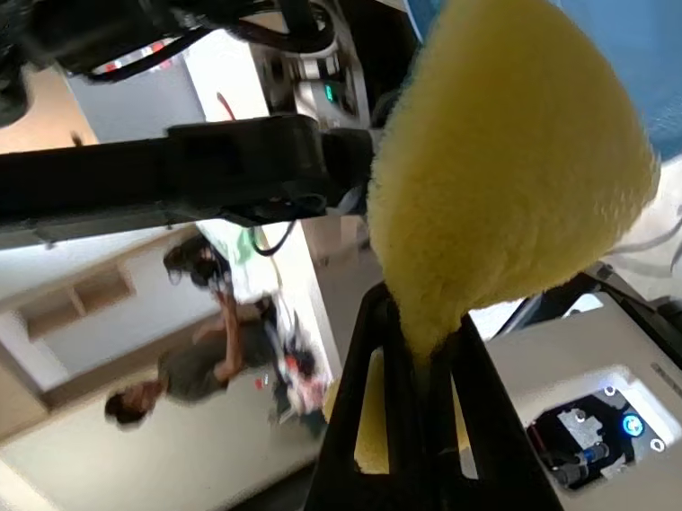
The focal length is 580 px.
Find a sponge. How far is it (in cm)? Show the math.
Position in the image: (516, 180)
Endpoints: (369, 218), (617, 79)
Size in pixels = √((617 - 369)² + (218 - 79)²) = 284 px
Real size ≈ 4.8 cm
Depth = focal length × real size / size in pixels = 580 × 4.8 / 284 = 9.8 cm
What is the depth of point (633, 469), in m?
0.336
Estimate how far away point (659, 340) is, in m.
0.440
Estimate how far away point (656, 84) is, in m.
0.277
